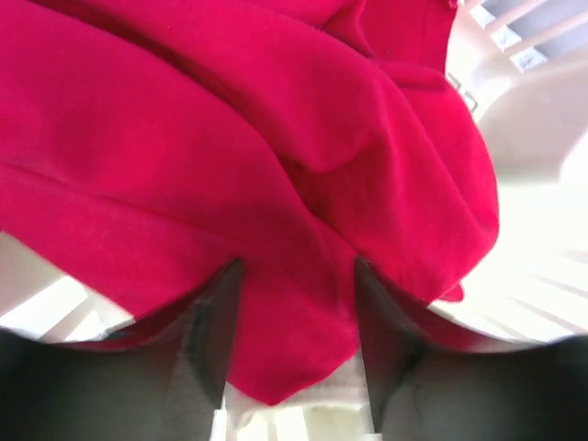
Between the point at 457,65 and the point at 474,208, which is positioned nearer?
the point at 474,208

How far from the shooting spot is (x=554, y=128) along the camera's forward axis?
21.6 centimetres

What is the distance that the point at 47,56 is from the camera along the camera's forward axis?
0.334ft

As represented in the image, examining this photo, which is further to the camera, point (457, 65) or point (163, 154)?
point (457, 65)

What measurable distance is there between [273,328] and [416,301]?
6.5 centimetres

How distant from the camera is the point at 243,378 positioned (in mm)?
151

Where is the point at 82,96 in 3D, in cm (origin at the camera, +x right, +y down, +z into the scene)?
(-6.4, -3.7, 10.6)

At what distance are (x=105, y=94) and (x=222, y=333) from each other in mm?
80

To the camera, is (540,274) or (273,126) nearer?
(273,126)

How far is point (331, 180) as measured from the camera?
0.480 feet

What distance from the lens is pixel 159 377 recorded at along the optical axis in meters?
0.061

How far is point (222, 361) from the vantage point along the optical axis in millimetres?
109

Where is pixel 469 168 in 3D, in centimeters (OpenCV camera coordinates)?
(8.4, -2.6, 17.7)

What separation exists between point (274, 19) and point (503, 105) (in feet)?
0.702

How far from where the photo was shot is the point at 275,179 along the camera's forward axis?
0.416ft

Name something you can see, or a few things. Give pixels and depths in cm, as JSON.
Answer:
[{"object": "crimson cloth", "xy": [277, 165], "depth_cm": 12.7}]

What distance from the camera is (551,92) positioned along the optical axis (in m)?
0.232
